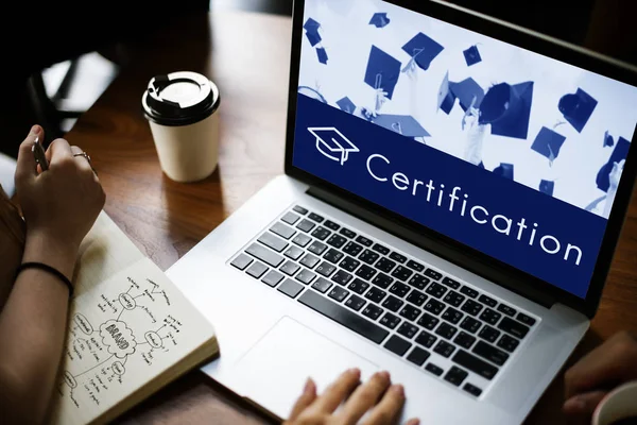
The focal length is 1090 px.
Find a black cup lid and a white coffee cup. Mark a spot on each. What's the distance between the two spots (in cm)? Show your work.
Black cup lid: pixel (179, 99), depth ~ 115.3 cm
White coffee cup: pixel (184, 123), depth ~ 114.5 cm
Difference in the image plane ~ 2.7 cm
Depth difference = 115.3 - 114.5 = 0.8 cm
Total distance = sqrt(difference in the image plane**2 + depth difference**2) = sqrt(2.7**2 + 0.8**2) = 2.8 cm
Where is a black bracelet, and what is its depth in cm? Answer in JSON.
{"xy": [47, 270], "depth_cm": 103.1}
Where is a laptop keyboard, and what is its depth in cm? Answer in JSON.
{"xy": [388, 298], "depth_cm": 106.3}
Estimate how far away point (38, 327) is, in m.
0.989
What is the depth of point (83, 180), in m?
1.107
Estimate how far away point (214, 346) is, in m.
1.021
